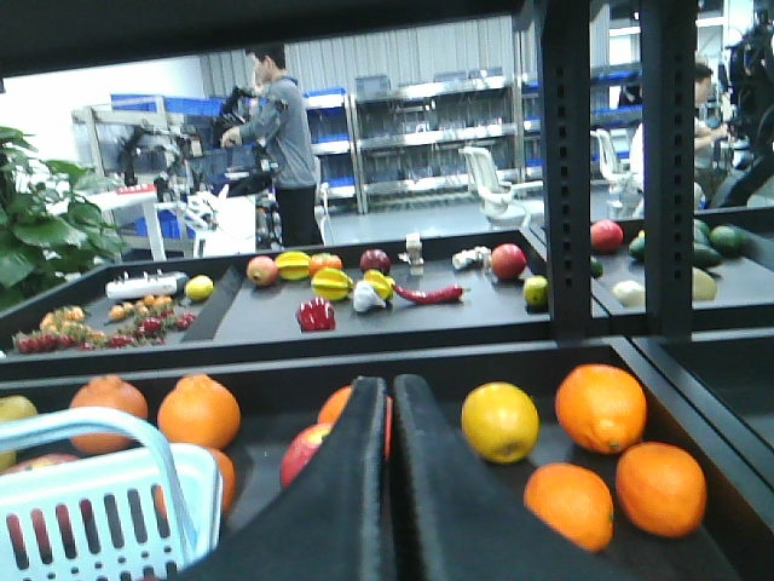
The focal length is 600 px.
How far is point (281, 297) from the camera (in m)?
1.41
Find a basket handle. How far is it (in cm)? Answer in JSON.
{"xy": [28, 432], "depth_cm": 28.8}
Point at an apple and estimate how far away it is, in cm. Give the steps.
Pixel: (509, 260)
Edges: (509, 243), (509, 279)
Span in pixels = 279 - 243 = 36 px
Real span: about 7.9 cm
Depth = focal length * real span / span in pixels = 600 * 7.9 / 36 = 131.7 cm
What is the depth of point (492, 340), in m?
0.91
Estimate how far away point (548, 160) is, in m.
0.77
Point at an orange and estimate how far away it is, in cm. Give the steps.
Pixel: (659, 478)
Edges: (655, 534), (666, 445)
Span in pixels = sqrt((666 - 655)^2 + (534 - 445)^2) = 90 px
Real span: about 7.6 cm
Depth = focal length * real span / span in pixels = 600 * 7.6 / 90 = 50.7 cm
